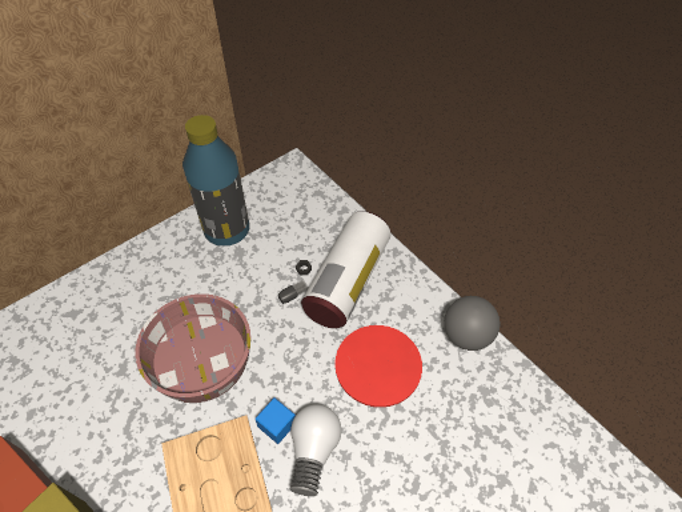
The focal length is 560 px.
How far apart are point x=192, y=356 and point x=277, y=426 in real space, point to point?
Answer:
12.8 cm
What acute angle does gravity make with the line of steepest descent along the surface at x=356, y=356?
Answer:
90°
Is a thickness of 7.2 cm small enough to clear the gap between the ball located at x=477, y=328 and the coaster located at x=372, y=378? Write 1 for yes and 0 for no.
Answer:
0
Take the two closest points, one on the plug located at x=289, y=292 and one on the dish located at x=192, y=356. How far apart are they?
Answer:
5.0 cm
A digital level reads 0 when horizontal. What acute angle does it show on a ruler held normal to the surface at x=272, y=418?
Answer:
90°
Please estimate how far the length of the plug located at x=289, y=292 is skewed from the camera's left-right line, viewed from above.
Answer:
34°
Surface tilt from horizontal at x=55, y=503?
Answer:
0°
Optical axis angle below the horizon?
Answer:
54°
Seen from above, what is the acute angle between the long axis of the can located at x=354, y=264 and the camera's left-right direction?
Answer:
65°
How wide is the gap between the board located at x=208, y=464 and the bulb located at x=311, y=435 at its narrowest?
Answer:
2.3 cm
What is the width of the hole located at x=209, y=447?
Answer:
2.5 cm
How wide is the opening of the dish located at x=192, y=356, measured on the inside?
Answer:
10.7 cm
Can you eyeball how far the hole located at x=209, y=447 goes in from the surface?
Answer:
0.6 cm
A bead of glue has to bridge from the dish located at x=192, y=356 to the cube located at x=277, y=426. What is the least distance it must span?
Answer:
4.2 cm
